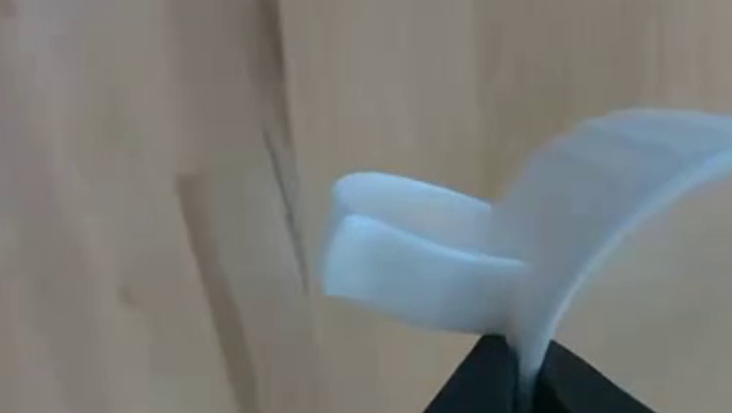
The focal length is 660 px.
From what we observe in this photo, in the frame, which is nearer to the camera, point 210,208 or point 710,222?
point 710,222

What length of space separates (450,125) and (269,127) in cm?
8.0

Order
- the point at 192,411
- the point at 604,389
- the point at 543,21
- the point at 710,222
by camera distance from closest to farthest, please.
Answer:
1. the point at 604,389
2. the point at 710,222
3. the point at 543,21
4. the point at 192,411

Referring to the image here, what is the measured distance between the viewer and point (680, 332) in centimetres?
14.1

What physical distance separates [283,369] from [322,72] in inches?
5.30

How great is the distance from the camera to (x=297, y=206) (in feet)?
1.00

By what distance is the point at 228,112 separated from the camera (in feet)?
1.01

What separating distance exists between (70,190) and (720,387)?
0.909 ft

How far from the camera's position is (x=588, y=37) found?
28.6 centimetres

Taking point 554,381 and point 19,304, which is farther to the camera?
point 19,304

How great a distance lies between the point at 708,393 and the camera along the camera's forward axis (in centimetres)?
14.2

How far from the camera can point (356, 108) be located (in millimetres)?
300

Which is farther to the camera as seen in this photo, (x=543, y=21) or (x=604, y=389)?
(x=543, y=21)

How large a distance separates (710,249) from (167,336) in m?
0.25

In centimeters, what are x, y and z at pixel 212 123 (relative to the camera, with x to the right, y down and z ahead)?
(-6.5, -3.6, 30.8)

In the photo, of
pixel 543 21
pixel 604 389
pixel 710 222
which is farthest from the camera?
pixel 543 21

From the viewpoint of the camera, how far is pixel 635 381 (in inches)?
5.66

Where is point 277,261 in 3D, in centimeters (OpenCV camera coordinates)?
(-3.8, 2.5, 30.7)

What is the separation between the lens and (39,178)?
31.6cm

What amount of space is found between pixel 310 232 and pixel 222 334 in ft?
0.20

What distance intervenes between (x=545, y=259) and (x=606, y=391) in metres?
0.03

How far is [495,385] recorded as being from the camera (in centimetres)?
8.2

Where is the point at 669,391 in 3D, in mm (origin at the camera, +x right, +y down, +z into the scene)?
(71, 43, 143)
